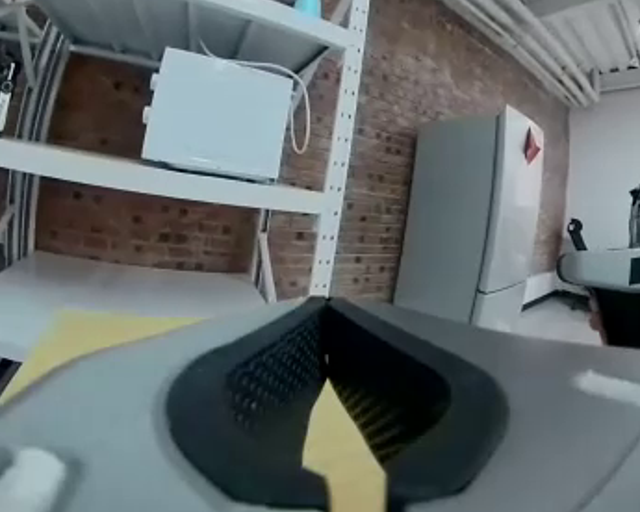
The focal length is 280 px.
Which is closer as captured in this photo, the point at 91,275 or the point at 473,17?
the point at 91,275

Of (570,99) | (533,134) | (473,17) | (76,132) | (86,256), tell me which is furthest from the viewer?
(570,99)

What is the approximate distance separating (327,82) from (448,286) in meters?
1.177

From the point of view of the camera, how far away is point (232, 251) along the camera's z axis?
124.2 centimetres

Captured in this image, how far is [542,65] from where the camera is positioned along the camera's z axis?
6.213 ft

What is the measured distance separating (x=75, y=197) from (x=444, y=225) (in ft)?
5.388

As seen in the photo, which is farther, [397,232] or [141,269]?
[397,232]

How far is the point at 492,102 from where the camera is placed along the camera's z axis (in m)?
1.811

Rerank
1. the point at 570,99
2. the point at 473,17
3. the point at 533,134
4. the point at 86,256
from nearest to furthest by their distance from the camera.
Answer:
the point at 86,256 < the point at 533,134 < the point at 473,17 < the point at 570,99

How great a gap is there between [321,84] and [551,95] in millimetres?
3107

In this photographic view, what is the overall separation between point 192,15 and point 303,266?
1160 millimetres

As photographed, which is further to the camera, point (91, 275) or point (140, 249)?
point (140, 249)

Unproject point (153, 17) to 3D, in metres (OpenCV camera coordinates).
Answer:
(-0.460, -0.594, 0.492)

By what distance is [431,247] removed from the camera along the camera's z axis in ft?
4.657

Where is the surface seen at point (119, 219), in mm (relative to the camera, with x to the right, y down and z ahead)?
(-800, -98, 992)

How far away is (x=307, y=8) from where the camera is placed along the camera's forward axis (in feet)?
1.670

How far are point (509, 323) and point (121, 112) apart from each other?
2136mm

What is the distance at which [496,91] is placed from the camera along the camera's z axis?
180.9 centimetres

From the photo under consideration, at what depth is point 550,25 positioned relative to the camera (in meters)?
1.517

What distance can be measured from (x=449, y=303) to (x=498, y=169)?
26.41 inches

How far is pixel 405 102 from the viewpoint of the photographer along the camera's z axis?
4.686 ft

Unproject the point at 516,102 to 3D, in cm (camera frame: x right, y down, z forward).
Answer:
(183.5, -126.4, 198.1)

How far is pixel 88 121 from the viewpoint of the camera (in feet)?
2.708
